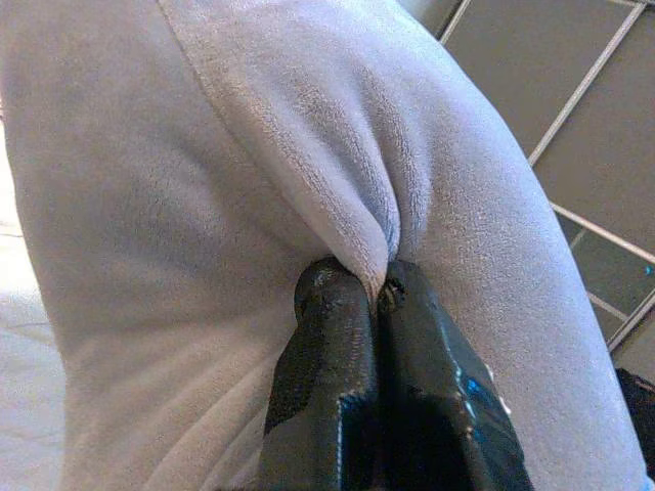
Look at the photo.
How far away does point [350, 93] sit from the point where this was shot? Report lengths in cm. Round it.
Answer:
The depth is 9 centimetres.
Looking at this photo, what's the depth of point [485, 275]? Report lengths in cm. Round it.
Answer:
Maybe 10 centimetres.
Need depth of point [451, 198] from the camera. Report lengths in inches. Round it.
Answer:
Point [451, 198] sits about 4 inches away.
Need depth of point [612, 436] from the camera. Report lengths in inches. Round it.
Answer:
Roughly 4 inches.
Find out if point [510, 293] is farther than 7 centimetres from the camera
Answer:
yes
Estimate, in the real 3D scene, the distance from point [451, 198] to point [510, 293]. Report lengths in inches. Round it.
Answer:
Roughly 1 inch in a straight line.
